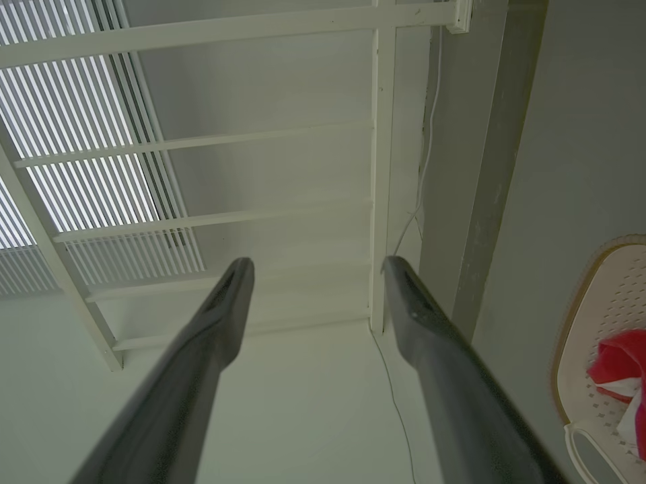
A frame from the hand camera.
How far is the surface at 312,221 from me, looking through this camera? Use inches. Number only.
42.9
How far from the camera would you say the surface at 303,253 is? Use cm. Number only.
111.9
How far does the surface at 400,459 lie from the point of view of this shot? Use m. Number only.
0.985
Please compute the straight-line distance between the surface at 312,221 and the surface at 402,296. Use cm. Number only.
100.7
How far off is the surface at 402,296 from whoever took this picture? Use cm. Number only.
8.8
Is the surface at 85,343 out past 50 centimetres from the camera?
yes
